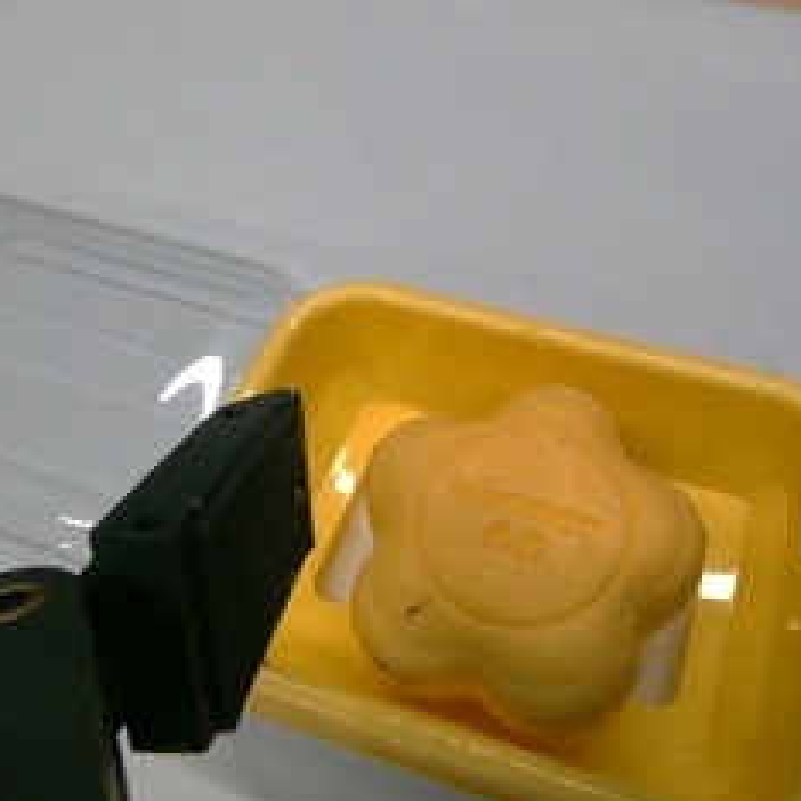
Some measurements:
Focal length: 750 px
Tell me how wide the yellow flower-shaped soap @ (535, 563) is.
5.8 centimeters
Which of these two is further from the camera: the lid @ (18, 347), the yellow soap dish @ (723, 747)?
the lid
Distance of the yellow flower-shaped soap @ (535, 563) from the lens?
12.5 centimeters
